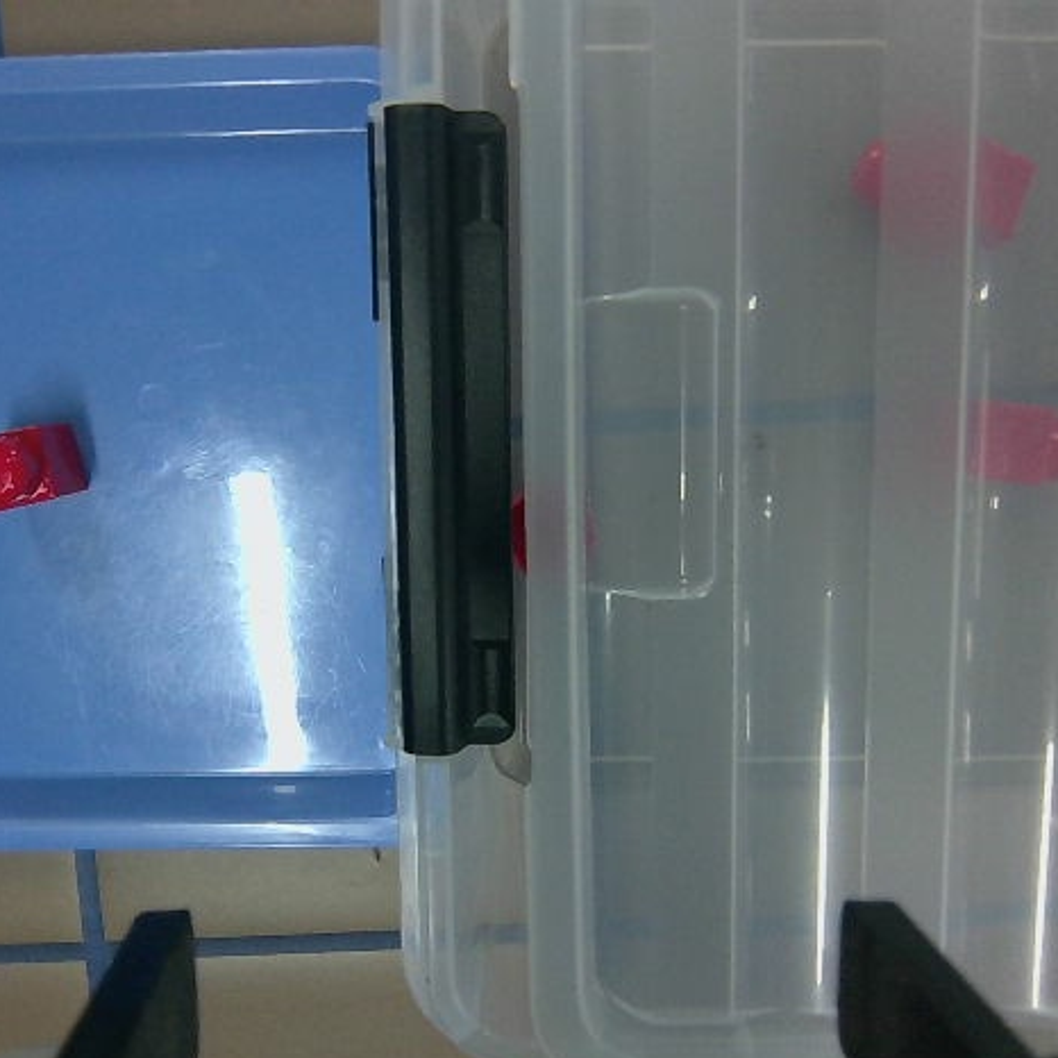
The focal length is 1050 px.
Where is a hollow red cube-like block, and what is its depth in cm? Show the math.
Position in the image: (21, 466)
Edges: (13, 430), (31, 502)
Apparent size = sqrt((31 - 13)**2 + (502 - 430)**2) = 74 px
Physical size ~ 3.0 cm
Depth = focal length * physical size / apparent size = 1050 * 3.0 / 74 = 42.6 cm
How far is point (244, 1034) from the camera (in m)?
0.501
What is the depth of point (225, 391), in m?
0.459
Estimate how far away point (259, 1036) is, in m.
0.501
